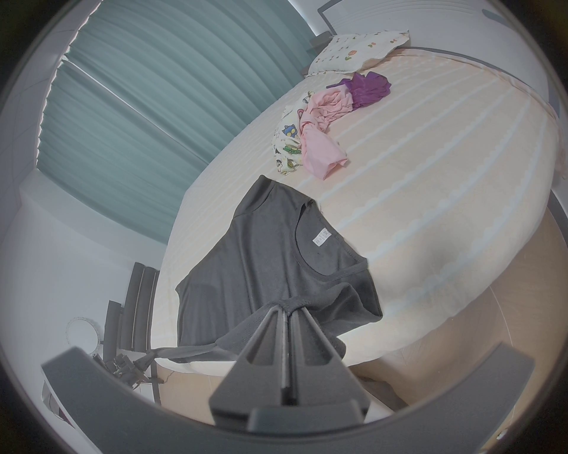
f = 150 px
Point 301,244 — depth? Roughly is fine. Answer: 284 millimeters
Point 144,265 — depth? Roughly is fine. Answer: 1759 millimeters
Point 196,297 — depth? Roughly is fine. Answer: 414 millimeters
